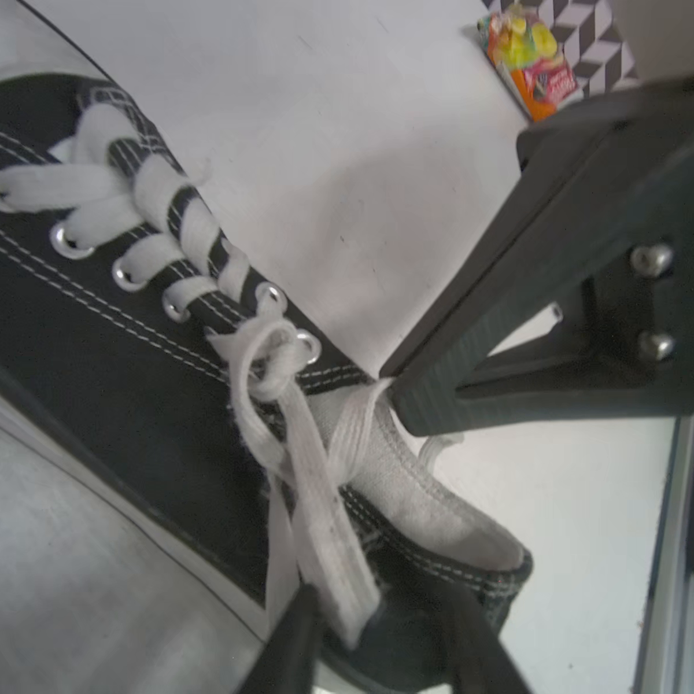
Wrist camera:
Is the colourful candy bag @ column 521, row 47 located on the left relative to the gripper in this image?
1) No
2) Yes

1

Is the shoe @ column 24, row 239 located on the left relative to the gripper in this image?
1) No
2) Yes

2

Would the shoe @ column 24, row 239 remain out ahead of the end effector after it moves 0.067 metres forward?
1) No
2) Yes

1

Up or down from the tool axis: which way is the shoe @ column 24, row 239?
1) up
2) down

1

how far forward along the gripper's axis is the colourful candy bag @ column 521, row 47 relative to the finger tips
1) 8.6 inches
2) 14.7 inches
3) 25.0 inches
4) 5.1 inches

2

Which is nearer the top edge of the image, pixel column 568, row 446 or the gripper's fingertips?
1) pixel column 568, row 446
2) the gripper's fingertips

1

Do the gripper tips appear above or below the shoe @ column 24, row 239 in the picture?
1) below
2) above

1

